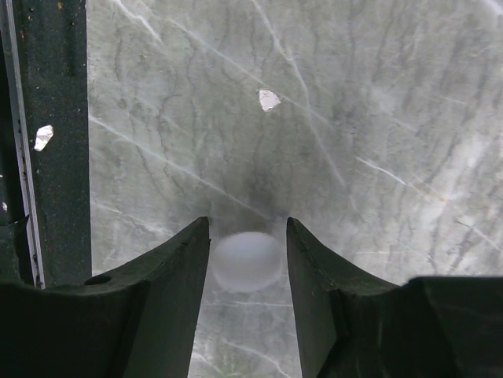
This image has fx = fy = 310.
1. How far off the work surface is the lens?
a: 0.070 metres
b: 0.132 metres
b
